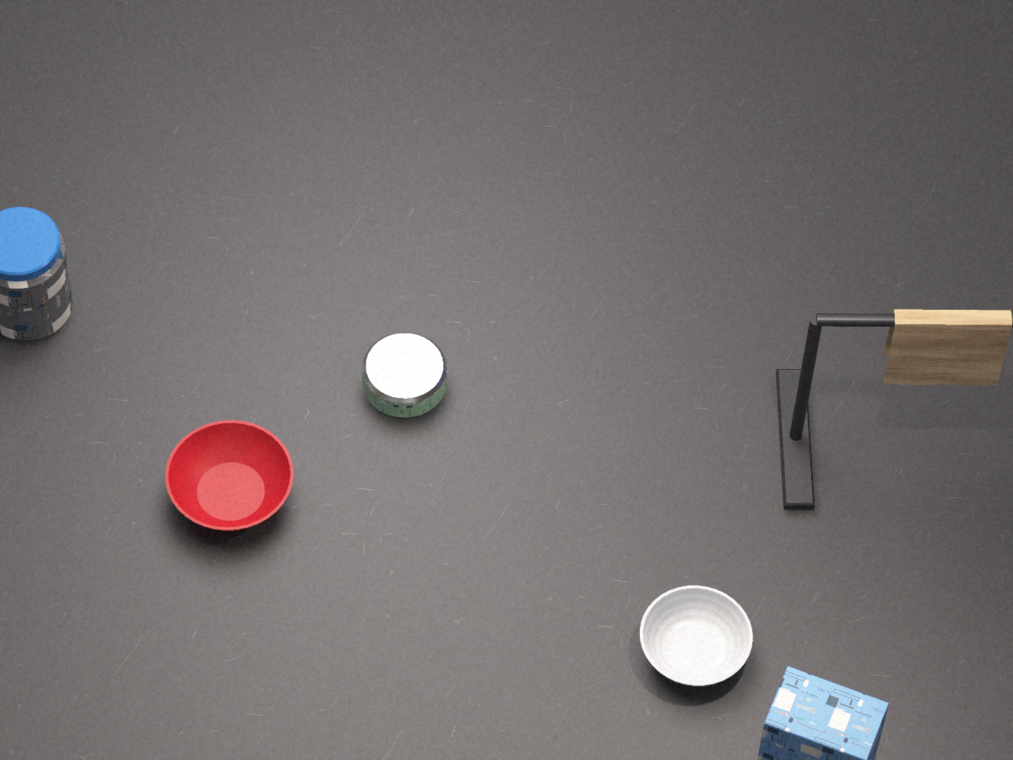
How far from the bowl near (229, 475) is the can near (404, 375)? [m] Return JSON.
=> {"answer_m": 0.20}
Using depth, how far is the point at (950, 378) from the point at (313, 165)? [m] Return JSON.
=> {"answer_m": 0.73}
What is the distance between the camera and the point at (313, 165)? [m] Return JSON.
=> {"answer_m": 3.64}
Tell me the distance from the viewpoint to the can near (404, 375). [m] Return JSON.
=> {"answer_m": 3.46}
Checking: how far is the point at (48, 284) from my camera right now? [m] Return JSON.
=> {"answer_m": 3.44}
What's the depth to the bowl near (229, 475)? [m] Return JSON.
=> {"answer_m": 3.43}
